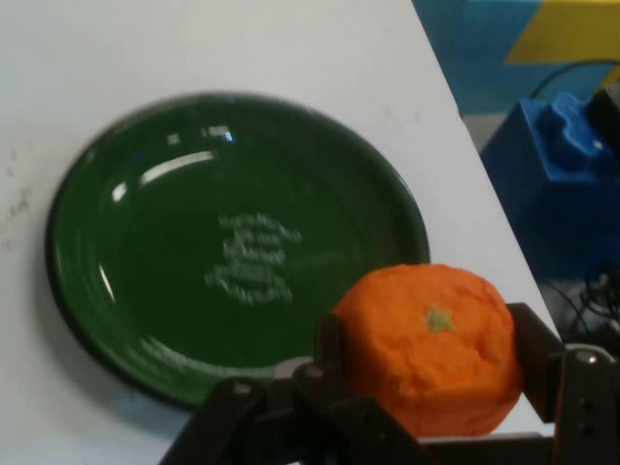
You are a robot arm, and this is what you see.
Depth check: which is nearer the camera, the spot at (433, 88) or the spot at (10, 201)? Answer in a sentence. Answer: The spot at (10, 201) is closest.
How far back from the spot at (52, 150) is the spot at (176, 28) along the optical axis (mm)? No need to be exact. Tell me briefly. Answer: Roughly 87 millimeters farther from the camera.
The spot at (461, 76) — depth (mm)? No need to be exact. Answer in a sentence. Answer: The spot at (461, 76) sits about 1230 millimeters away.
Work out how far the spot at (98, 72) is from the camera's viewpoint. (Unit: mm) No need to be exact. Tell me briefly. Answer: Somewhere near 435 millimeters.
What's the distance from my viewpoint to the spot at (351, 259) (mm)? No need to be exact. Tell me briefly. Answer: Around 400 millimeters.
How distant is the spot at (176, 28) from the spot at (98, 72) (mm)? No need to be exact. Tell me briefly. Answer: Roughly 77 millimeters.
